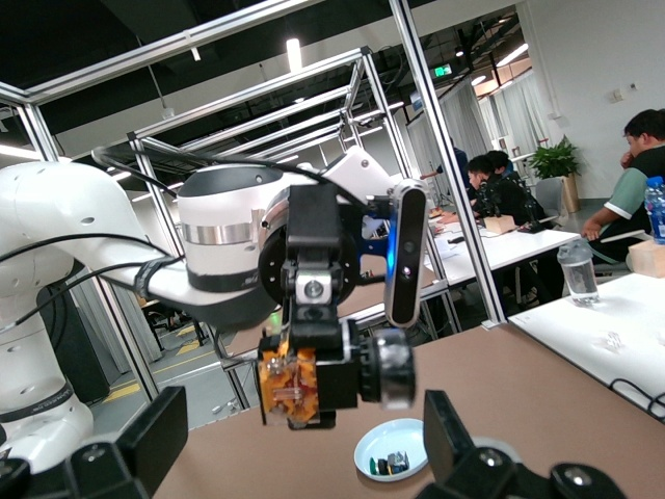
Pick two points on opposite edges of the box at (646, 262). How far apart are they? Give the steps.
Real size ≈ 10.9 cm
Opposite edges: (646, 241), (646, 274)
Apparent size = 274 − 241 = 33 px
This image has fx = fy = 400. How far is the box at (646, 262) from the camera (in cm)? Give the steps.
Distance from the camera = focal length × real size / apparent size = 400 × 10.9 / 33 = 132.1 cm
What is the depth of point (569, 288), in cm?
128.0
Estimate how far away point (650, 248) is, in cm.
127.3
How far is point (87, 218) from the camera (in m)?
0.45
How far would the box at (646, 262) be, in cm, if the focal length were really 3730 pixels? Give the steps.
Distance from the camera = focal length × real size / apparent size = 3730 × 10.9 / 33 = 1232.0 cm
